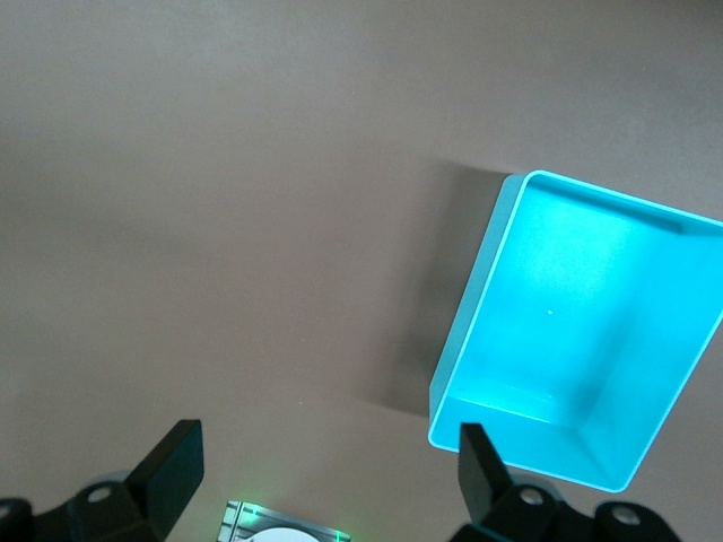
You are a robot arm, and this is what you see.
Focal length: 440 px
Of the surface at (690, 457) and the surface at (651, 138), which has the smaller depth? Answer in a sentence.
It's the surface at (651, 138).
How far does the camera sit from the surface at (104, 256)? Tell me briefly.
Maybe 559 millimetres.
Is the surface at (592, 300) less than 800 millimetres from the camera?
yep
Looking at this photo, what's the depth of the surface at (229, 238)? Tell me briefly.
545 millimetres from the camera.
